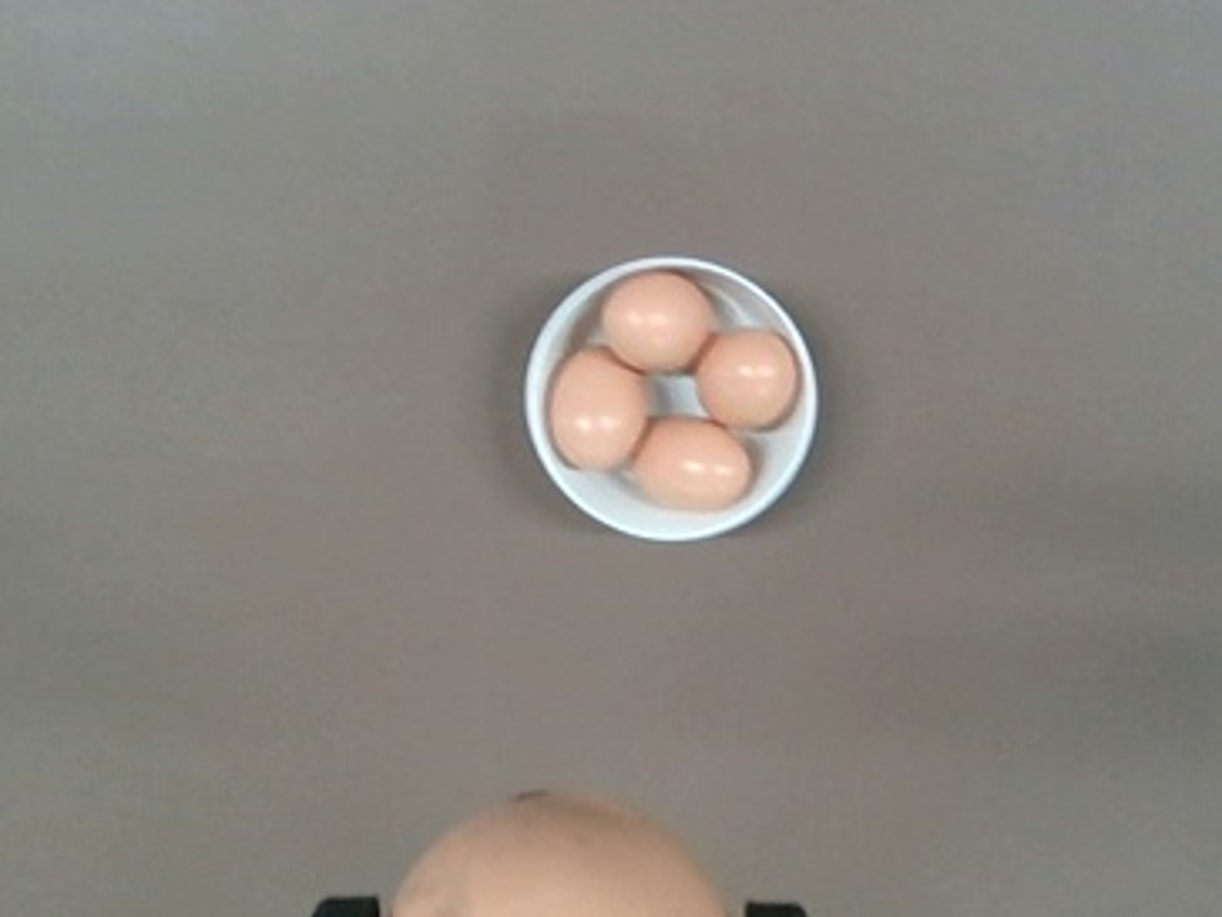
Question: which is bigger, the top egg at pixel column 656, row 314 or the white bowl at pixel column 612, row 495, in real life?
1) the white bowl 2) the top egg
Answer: 1)

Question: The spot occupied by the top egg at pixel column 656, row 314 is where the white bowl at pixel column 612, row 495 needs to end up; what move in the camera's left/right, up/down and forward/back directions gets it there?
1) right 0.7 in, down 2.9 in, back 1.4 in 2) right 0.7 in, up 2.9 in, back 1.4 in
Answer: 2)

